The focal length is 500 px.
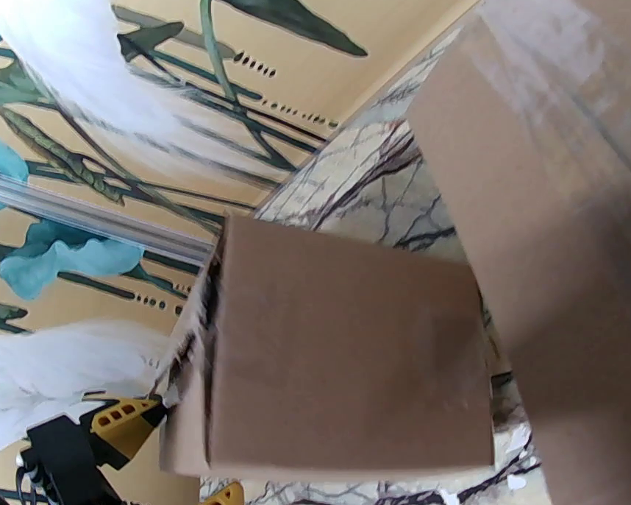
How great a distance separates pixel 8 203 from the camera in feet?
2.43

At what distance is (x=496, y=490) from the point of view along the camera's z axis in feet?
0.95

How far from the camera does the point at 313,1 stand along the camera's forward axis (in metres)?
0.48

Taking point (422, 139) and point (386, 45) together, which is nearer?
point (422, 139)

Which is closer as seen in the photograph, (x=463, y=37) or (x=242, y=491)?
(x=463, y=37)

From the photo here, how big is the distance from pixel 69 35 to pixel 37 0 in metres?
0.07

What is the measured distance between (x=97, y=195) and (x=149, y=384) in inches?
13.22

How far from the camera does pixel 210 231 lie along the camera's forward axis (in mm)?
893

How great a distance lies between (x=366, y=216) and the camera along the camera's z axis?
517 millimetres

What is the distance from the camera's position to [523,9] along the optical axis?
0.527 ft

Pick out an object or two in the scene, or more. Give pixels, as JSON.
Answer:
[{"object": "low brown cardboard box", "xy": [348, 372]}]

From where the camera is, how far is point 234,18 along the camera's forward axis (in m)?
0.50

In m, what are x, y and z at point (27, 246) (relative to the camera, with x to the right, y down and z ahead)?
(-0.496, -0.011, 0.747)

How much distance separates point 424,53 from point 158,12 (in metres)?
0.30

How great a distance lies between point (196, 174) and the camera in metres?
0.74

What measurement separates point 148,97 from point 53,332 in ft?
1.36

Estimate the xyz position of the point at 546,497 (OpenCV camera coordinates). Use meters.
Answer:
(0.147, 0.153, 0.256)

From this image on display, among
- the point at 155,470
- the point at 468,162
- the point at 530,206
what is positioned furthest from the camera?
the point at 155,470
